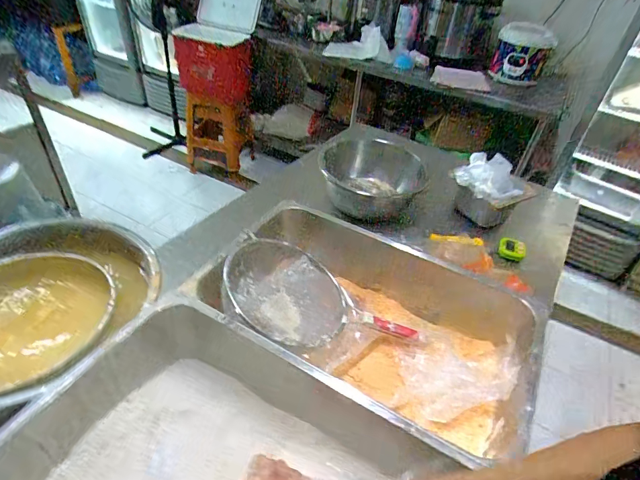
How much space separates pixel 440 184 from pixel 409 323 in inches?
15.51

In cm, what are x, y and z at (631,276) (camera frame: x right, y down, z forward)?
(153.7, 18.2, 194.4)

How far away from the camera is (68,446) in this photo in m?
0.54

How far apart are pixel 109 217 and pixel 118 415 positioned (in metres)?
1.92

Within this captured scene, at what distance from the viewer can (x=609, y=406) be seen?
64.11 inches

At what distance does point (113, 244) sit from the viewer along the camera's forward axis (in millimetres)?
735

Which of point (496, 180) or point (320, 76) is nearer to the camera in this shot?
point (496, 180)

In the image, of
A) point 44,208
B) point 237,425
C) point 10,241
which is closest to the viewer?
point 237,425

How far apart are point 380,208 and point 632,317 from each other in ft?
5.73

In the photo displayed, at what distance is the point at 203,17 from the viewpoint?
2.38 metres

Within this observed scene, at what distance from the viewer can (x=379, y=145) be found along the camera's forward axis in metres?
1.22

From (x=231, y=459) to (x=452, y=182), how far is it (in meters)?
0.78

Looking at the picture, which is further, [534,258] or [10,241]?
[534,258]

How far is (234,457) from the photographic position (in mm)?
579

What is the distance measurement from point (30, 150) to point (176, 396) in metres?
1.75

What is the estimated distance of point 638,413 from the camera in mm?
1594

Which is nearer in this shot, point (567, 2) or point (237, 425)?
point (237, 425)

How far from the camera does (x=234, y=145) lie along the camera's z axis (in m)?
2.39

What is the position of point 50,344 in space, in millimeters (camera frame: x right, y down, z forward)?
(-417, 162, 616)

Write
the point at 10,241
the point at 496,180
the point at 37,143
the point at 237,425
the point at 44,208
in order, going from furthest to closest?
the point at 37,143
the point at 44,208
the point at 496,180
the point at 10,241
the point at 237,425

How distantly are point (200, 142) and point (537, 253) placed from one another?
2.03 m

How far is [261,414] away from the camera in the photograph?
2.020 feet

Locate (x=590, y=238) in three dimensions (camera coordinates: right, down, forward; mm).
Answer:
(1353, -7, 1971)
